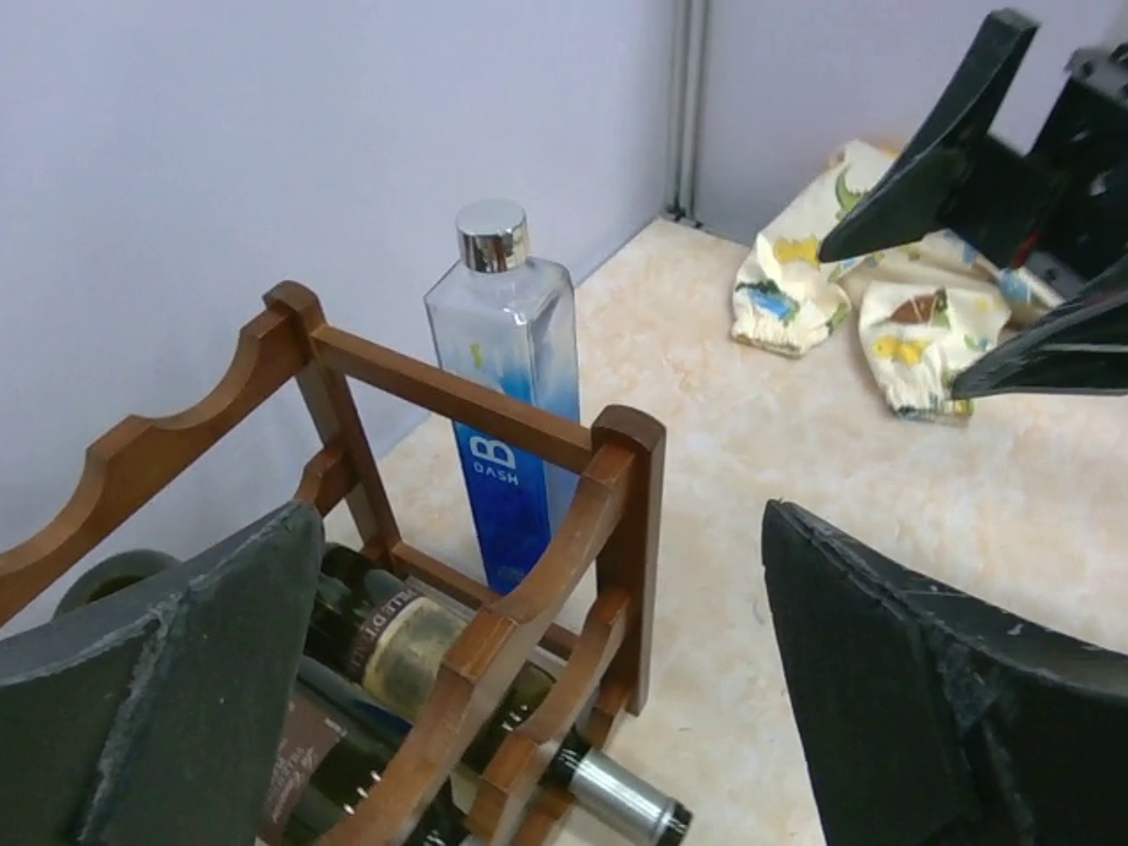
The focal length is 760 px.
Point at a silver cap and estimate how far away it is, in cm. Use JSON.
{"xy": [492, 219], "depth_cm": 36.3}
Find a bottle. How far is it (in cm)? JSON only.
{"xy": [497, 304], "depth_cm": 37.1}
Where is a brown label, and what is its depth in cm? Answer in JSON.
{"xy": [311, 732], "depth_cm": 32.6}
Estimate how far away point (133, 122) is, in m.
0.425
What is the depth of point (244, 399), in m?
0.397
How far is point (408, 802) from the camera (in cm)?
24.6
